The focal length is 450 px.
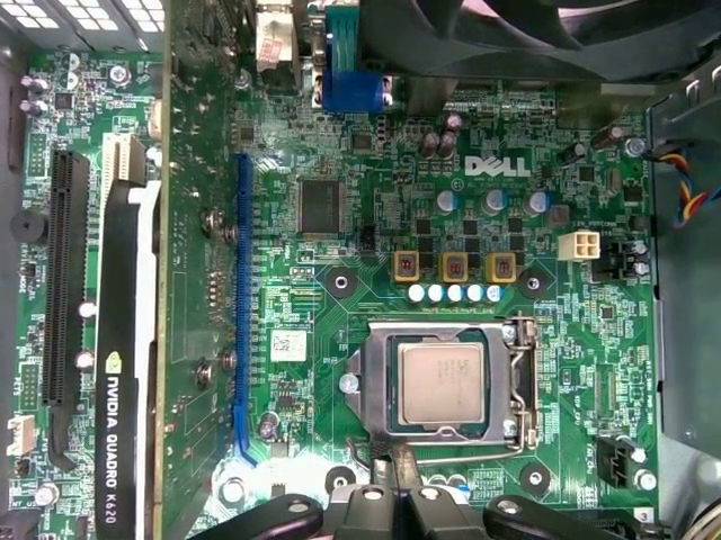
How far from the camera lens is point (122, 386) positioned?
0.10m

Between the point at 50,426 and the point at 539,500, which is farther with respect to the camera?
the point at 539,500

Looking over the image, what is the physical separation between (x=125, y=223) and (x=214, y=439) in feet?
0.23

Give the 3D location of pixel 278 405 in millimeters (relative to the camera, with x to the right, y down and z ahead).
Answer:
(-31, 49, 167)

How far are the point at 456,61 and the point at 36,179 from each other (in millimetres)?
156

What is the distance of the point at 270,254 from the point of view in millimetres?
170

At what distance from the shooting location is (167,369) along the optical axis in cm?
9.6

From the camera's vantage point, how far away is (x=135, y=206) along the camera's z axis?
9.8 centimetres

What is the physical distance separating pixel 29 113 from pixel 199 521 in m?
0.16

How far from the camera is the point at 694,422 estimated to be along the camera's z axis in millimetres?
168

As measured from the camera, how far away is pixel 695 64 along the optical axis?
117 millimetres

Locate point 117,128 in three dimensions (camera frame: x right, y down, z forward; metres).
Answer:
(-0.093, -0.056, 0.168)

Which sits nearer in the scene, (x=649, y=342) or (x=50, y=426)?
(x=50, y=426)

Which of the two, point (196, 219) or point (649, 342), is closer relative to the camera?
point (196, 219)

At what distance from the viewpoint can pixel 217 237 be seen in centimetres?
13.3

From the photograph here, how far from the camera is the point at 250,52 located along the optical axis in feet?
0.56

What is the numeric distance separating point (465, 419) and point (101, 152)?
0.17 meters

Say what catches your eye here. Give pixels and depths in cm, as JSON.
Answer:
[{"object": "cpu", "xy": [442, 381], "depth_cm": 16.5}, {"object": "green motherboard", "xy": [338, 305], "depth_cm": 17.0}, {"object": "graphics card", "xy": [124, 372], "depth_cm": 9.6}]
